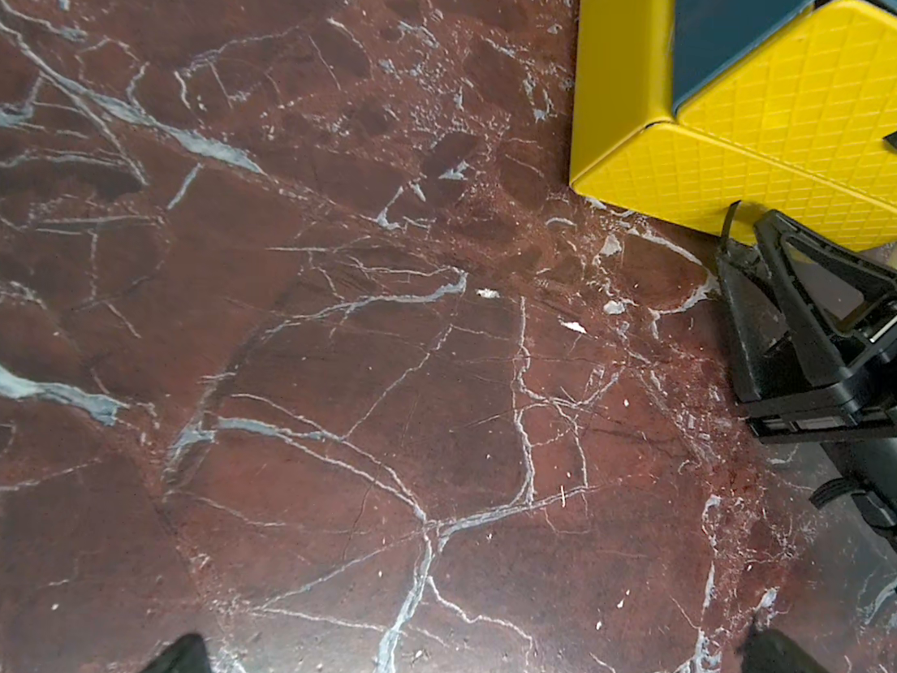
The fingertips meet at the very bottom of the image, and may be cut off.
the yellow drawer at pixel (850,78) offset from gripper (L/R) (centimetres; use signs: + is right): 12.4
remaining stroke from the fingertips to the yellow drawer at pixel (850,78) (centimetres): 13.8
